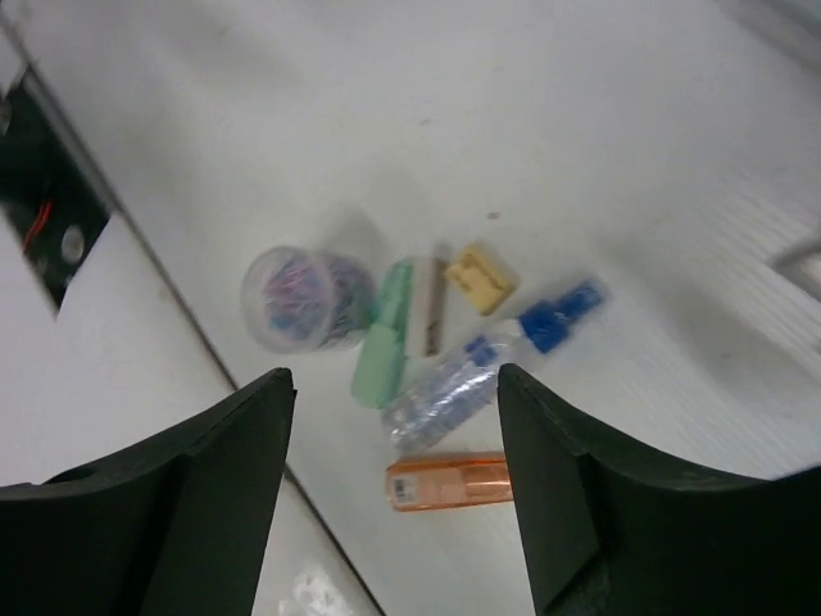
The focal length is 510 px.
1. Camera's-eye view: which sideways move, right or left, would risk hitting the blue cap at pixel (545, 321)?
right
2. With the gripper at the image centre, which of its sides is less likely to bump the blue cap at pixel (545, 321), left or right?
left
